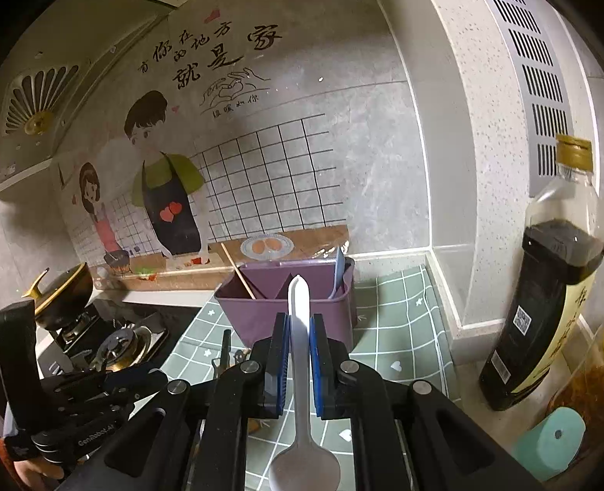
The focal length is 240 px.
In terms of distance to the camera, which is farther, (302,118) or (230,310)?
(302,118)

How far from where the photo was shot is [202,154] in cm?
41.0

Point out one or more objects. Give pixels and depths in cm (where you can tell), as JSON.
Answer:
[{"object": "wall sticker", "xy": [208, 58]}, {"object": "teal cylinder", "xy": [551, 440]}, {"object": "white plastic spoon", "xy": [301, 383], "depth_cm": 10.9}, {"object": "dark soy-sauce bottle", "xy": [548, 306]}]

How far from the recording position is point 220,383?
0.067 meters

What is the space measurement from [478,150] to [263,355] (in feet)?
0.677

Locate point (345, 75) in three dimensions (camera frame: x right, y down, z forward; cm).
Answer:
(6.6, -26.3, 29.3)

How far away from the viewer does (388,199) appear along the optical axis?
368 millimetres

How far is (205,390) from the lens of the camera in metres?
0.066

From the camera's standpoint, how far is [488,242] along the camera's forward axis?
169 millimetres

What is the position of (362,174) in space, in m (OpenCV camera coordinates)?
(0.097, -0.114, 0.362)

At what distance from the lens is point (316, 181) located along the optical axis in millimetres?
387

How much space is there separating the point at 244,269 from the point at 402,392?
0.330m

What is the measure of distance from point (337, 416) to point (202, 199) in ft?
1.556

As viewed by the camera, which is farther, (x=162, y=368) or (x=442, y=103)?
(x=162, y=368)

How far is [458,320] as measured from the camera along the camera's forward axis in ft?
0.733

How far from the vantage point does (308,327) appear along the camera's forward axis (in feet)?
0.378

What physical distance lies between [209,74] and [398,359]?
55.1cm
